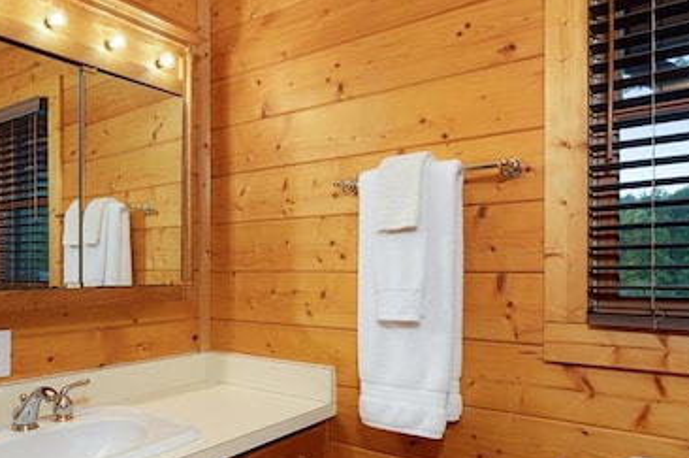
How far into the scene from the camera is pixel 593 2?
146 cm

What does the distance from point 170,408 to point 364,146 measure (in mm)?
959

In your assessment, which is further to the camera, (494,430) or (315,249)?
(315,249)

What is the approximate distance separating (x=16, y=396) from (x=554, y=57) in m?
1.58

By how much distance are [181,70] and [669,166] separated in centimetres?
143

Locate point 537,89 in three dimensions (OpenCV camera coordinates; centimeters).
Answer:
(46, -33, 148)

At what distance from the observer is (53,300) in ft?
4.71

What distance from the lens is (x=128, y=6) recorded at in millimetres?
1724

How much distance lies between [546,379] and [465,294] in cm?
28

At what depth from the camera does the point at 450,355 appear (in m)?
1.45

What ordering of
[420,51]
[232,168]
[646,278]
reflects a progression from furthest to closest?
1. [232,168]
2. [420,51]
3. [646,278]

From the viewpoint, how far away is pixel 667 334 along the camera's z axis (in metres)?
1.30

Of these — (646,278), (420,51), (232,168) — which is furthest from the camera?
(232,168)

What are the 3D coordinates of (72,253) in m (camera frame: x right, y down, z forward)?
(-0.76, 0.07, 1.51)

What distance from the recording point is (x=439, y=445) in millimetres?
1559

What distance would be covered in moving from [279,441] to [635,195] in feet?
3.46

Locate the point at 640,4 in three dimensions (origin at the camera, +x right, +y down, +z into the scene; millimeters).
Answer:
(649, -491, 1411)

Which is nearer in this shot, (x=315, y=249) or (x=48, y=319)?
(x=48, y=319)

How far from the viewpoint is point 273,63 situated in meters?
1.93

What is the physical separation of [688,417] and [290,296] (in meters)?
1.08

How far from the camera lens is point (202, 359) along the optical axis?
6.37 ft

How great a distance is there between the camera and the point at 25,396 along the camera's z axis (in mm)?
1348

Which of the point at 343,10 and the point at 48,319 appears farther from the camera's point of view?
the point at 343,10
